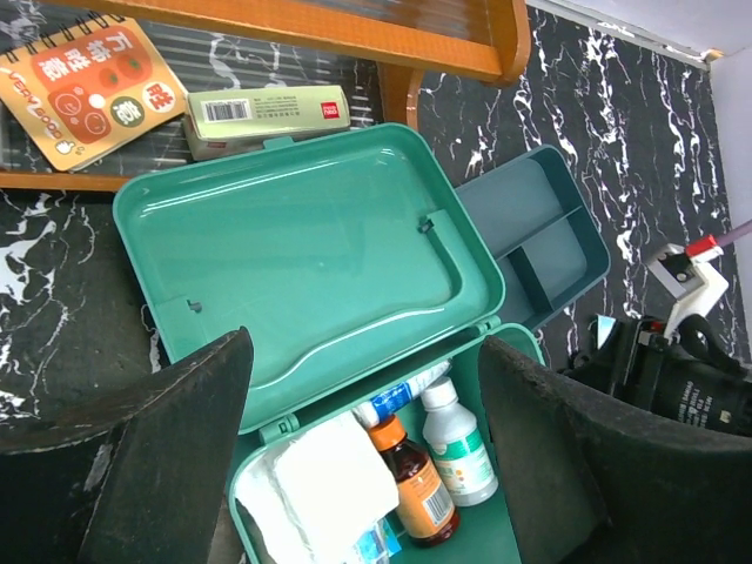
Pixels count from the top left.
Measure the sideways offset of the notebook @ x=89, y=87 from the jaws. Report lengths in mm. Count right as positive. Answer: -192
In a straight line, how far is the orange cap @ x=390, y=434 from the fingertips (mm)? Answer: 223
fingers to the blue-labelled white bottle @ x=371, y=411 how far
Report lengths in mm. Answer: 213
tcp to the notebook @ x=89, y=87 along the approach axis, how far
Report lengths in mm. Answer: 225
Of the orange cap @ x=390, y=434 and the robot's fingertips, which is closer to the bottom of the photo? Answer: the orange cap @ x=390, y=434
